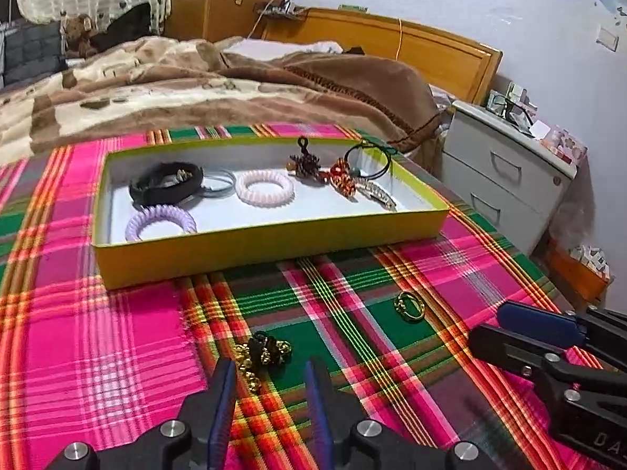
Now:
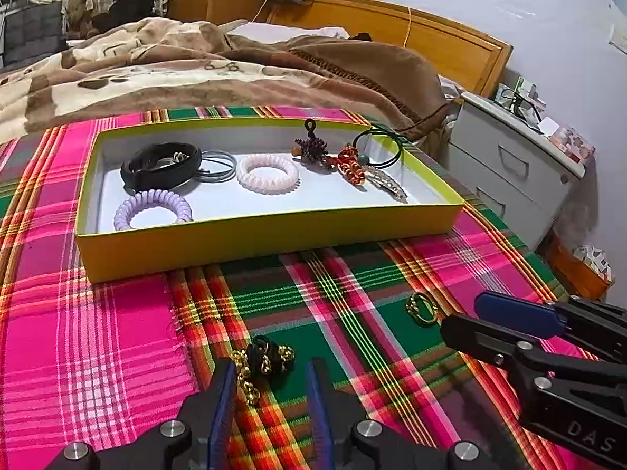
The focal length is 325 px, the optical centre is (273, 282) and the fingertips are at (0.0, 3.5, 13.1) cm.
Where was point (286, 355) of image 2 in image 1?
[284, 347]
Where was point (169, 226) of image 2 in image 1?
[176, 237]
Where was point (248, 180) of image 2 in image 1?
[246, 195]
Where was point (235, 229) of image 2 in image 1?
[236, 238]
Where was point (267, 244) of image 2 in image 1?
[265, 252]
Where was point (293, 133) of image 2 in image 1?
[288, 150]
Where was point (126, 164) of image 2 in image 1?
[134, 182]
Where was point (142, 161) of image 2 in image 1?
[149, 180]
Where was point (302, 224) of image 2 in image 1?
[298, 233]
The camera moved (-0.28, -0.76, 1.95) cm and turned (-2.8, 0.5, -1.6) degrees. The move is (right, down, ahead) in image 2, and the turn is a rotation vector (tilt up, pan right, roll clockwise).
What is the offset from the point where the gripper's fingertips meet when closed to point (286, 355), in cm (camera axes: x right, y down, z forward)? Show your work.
In image 1: (284, 347)
Lens distortion: small
Without the rotation = (284, 347) rotated by (2.8, -0.5, 1.6) degrees = (279, 331)
Shift in y = 331 − 355 = -24 px
Pixels from centre = 331 − 282 = 49 px
Depth = (focal length × move down − pixels from centre × move ahead) / shift = (325 × (-0.76) − 49 × 1.95) / (-24) = (-247 − 95.55) / (-24) = -342.55 / (-24) = 14.3 cm
Right of the camera = (x − centre x) × depth / focal length = (286 − 273) × 14.3 / 325 = 0.6 cm
Down from the camera = (y − centre y) × depth / focal length = (355 − 282) × 14.3 / 325 = 3.2 cm
Offset = (right, down, depth) − fingertips = (0.6, 3.2, 14.3) − (0.0, 3.5, 13.1) = (0.6, -0.3, 1.2) cm
Between the fingers? maybe
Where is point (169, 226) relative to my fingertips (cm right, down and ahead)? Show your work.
In image 1: (176, 237)
Lens distortion: small
Without the rotation = (176, 237) rotated by (2.8, -0.5, 1.6) degrees = (174, 218)
Shift in y = 218 − 226 = -8 px, too small to triangulate
Depth by eye ≈ 15.2 cm
Right of the camera ≈ -5.1 cm
Down from the camera ≈ -2.7 cm
Offset = (right, down, depth) − fingertips = (-5.1, -2.7, 15.2) − (0.0, 3.5, 13.1) = (-5.1, -6.2, 2.1) cm
Between the fingers? no
